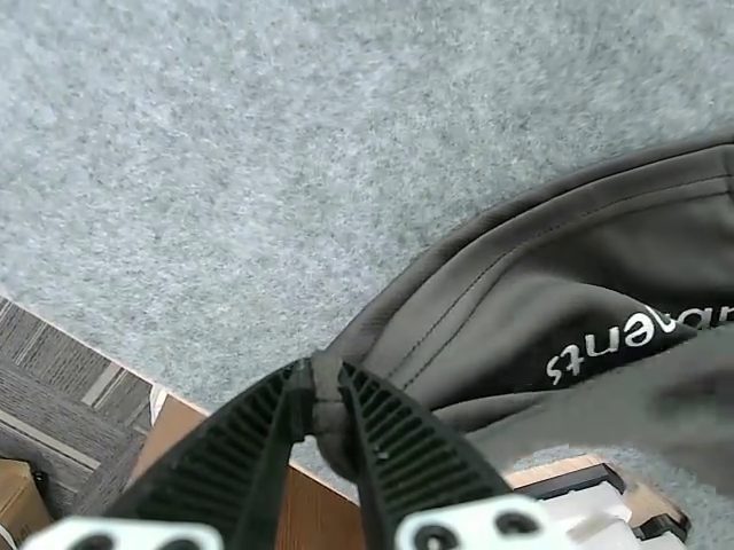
camera proximity pixel <100, 533> vs pixel <103, 408>	Pixel <100, 533>
line length pixel <103, 408> to pixel <664, 327>	105cm
pixel <521, 160> to pixel <100, 533> dist	17cm
Euclidean distance pixel <20, 515> to pixel <629, 117>	123cm
distance from camera to pixel <664, 327>	20cm
pixel <521, 160> depth	19cm
farther from camera (pixel <629, 117> vs pixel <20, 515>)	Pixel <20, 515>
pixel <79, 281> z-depth	20cm
